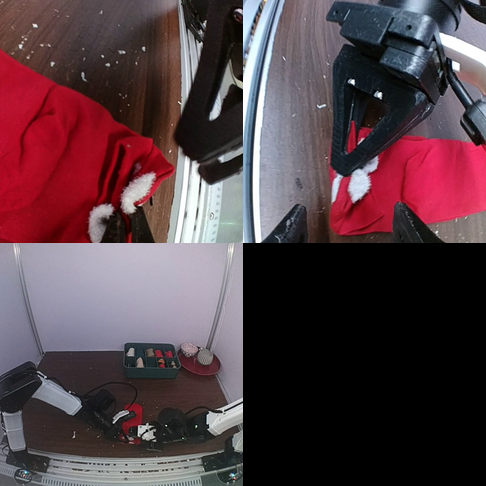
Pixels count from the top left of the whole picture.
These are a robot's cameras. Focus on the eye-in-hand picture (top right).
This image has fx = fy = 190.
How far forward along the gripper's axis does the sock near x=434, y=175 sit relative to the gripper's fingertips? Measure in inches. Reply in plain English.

The axial distance from the jaws to the sock near x=434, y=175 is 2 in.

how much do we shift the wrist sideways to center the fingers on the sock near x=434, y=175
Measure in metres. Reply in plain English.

The lateral shift required before the jaws line up with the sock near x=434, y=175 is 0.08 m to the right.

